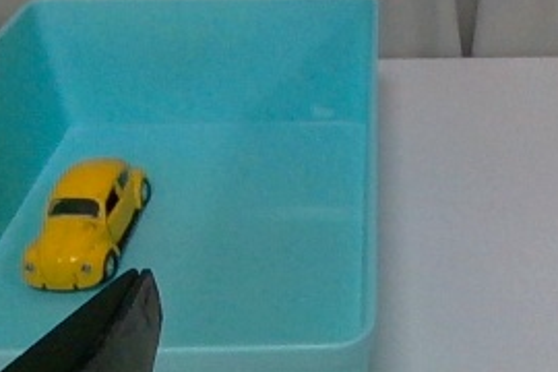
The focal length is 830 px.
Along its longest axis, how long is the yellow beetle toy in metres? 0.080
Find the true width of the yellow beetle toy. Give it in metres. 0.045
